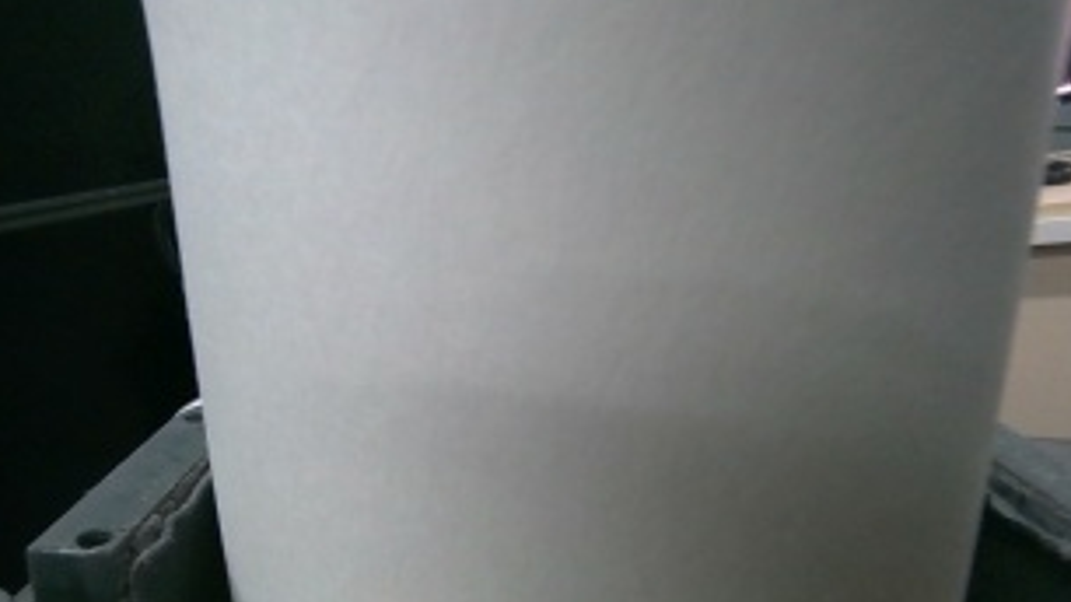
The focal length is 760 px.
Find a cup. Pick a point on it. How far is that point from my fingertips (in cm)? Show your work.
Where the fingertips would meet: pixel (566, 425), depth ≈ 11.2 cm
Cup: pixel (607, 383), depth ≈ 5.1 cm
Forward = object depth - fingertip depth = 5.1 - 11.2 = -6.1 cm
Right of the fingertips ≈ -0.2 cm
Down from the fingertips ≈ -0.6 cm
Distance = √(forward² + right² + down²) = √((-6.1)² + (-0.2)² + (-0.6)²) = 6.1 cm
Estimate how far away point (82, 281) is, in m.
1.316
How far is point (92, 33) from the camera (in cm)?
127.3
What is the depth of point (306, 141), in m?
0.051
